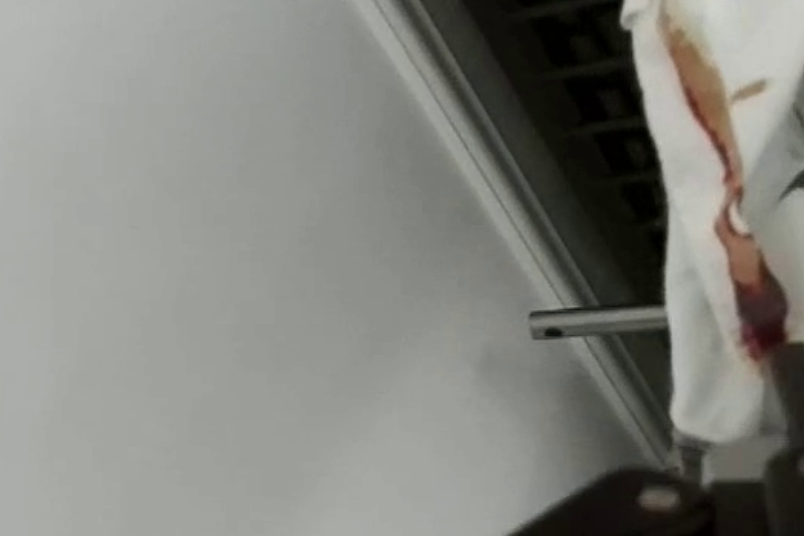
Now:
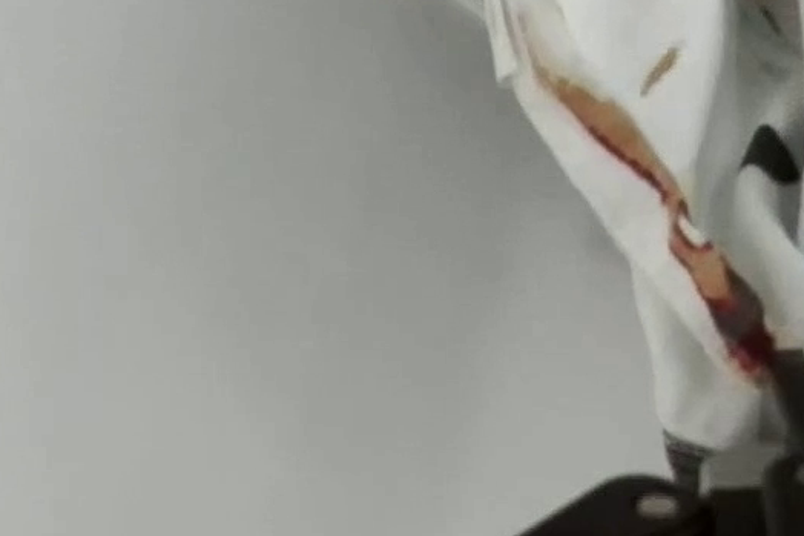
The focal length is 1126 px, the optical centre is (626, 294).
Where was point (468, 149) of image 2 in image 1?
[404, 250]
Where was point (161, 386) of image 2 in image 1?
[84, 349]
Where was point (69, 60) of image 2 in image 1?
[108, 49]
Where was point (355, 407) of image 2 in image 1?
[240, 434]
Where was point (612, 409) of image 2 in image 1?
[457, 524]
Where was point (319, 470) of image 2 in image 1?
[191, 478]
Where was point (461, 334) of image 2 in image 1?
[349, 405]
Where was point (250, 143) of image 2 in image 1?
[229, 174]
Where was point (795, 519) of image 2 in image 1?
on the gripper
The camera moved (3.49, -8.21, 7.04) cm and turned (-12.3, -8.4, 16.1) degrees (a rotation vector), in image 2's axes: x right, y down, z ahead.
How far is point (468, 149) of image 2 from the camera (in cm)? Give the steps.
In image 1: (404, 250)
Lens distortion: small
Without the rotation = (404, 250) rotated by (12.3, 8.4, -16.1) degrees = (529, 50)
Parallax in y = 50 - 149 = -99 px
Pixels from centre = 50 - 294 = -244 px
Depth = (focal length * move down - pixels from centre * move ahead) / parallax = (1126 * (-8.21) - (-244) * 7.04) / (-99) = (-9244.46 - (-1717.76)) / (-99) = -7526.7 / (-99) = 76.0 cm
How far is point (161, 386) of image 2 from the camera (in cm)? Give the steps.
In image 1: (84, 349)
Lens distortion: small
Without the rotation = (84, 349) rotated by (12.3, 8.4, -16.1) degrees = (275, 231)
Parallax in y = 231 - 386 = -155 px
Pixels from centre = 231 - 294 = -63 px
Depth = (focal length * move down - pixels from centre * move ahead) / parallax = (1126 * (-8.21) - (-63) * 7.04) / (-155) = (-9244.46 - (-443.52)) / (-155) = -8800.94 / (-155) = 56.8 cm
